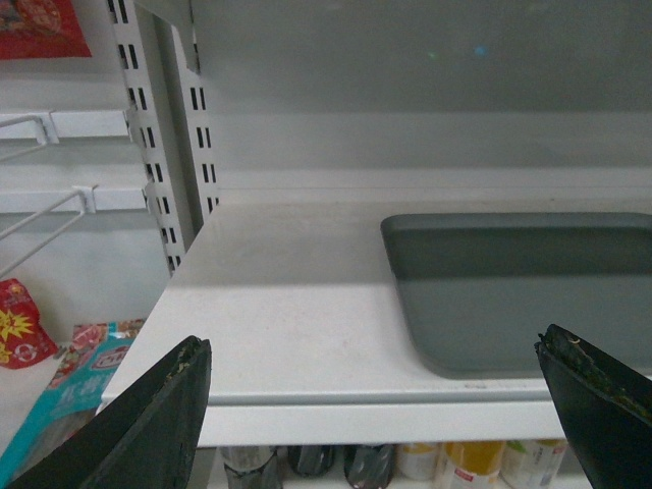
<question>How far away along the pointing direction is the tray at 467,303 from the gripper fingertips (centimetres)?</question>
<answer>22.1</answer>
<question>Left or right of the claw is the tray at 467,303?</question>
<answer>right</answer>
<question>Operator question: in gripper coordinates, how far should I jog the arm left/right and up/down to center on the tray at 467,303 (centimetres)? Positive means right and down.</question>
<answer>[11.4, 15.8]</answer>
